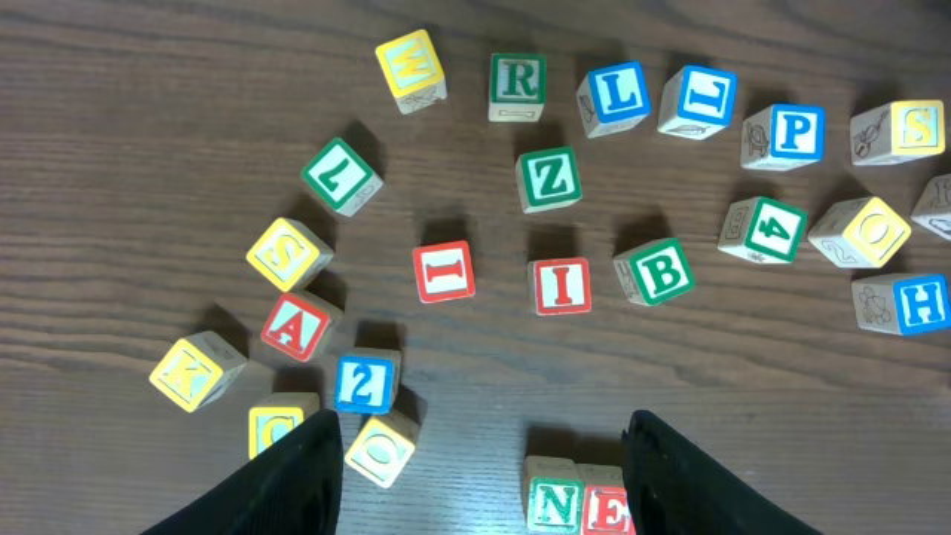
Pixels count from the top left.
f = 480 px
- What vertical direction in the picture is the red-bordered cube @ (x=440, y=260) from the block @ (x=193, y=376), up or down?
- up
- Getting the block @ (x=193, y=376) to the red-bordered cube @ (x=440, y=260) means moving it which way on screen, right or left?
- right
- For grasp planning: is the width of the red-bordered cube @ (x=440, y=260) less than 6 cm?
- yes
